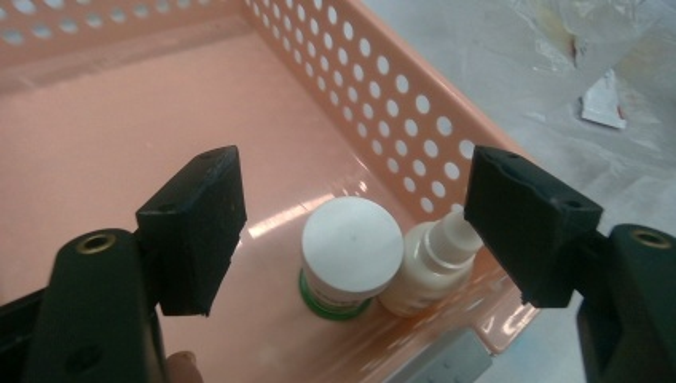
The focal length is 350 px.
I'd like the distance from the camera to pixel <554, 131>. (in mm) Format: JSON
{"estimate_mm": 259}
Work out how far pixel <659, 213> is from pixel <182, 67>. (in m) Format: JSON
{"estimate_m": 0.342}
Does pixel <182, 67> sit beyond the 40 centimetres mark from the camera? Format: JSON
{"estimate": false}
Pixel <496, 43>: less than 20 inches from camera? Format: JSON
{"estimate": true}
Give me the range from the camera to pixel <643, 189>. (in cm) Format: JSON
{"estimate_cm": 24.1}
